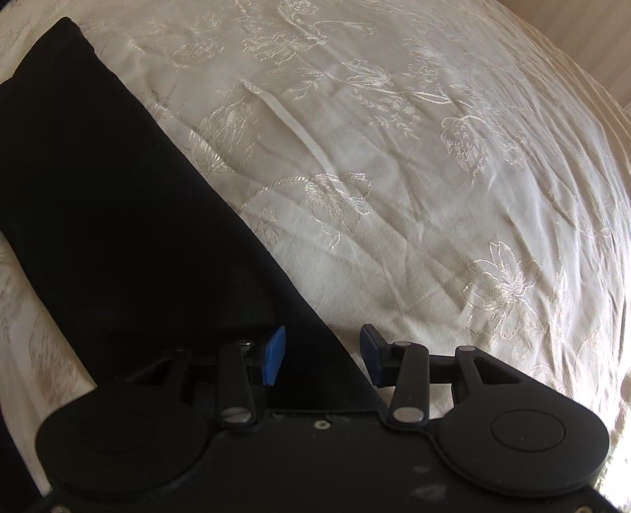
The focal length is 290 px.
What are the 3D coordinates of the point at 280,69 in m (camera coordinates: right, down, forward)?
(-0.040, -0.169, 0.226)

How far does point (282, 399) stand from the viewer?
0.128 metres

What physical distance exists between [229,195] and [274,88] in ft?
0.366

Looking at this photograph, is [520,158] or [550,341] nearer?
[550,341]

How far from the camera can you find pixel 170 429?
0.151 ft

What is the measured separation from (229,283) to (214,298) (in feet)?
0.035

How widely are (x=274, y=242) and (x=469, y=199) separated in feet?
0.498

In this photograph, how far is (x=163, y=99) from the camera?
191mm

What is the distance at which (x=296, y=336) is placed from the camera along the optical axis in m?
0.137

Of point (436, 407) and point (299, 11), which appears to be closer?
point (436, 407)

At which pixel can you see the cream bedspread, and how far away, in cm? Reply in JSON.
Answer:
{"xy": [434, 177], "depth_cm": 20.7}

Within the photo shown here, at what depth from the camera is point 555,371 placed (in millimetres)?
175

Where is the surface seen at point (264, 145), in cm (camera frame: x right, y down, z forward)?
(-4.1, -7.6, 18.9)

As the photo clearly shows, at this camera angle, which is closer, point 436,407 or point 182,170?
point 436,407

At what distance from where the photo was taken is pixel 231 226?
0.532ft

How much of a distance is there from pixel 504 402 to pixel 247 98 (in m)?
0.243

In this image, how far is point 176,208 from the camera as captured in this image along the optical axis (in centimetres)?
15.8

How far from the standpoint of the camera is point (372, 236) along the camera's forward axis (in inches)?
7.19
